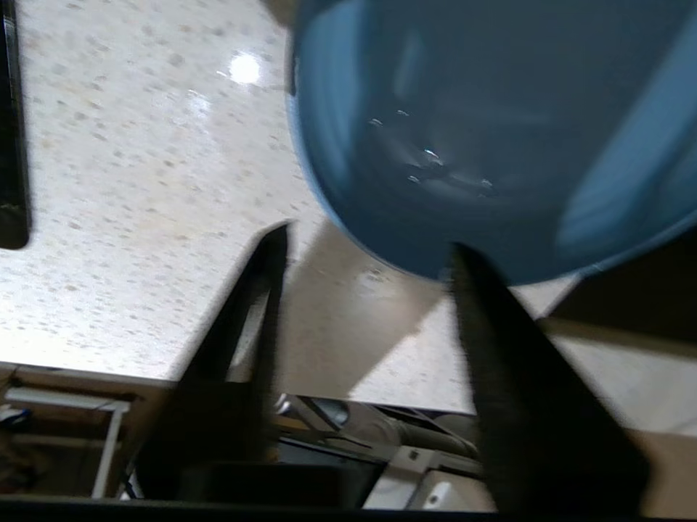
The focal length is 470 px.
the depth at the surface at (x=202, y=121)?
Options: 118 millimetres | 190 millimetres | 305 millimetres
190 millimetres
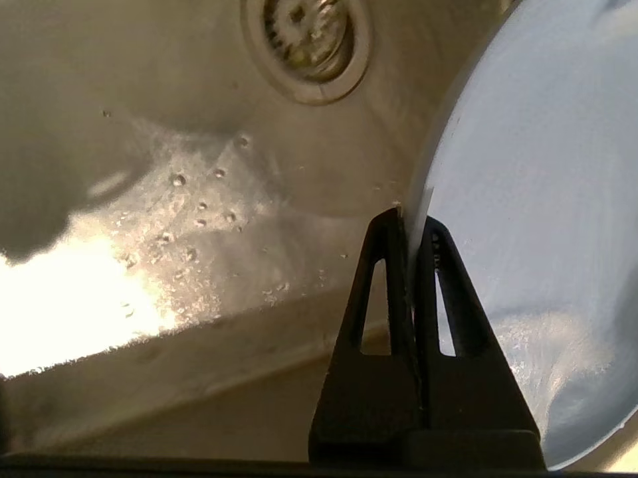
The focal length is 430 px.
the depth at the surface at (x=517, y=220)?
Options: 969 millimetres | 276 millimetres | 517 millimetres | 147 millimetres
147 millimetres
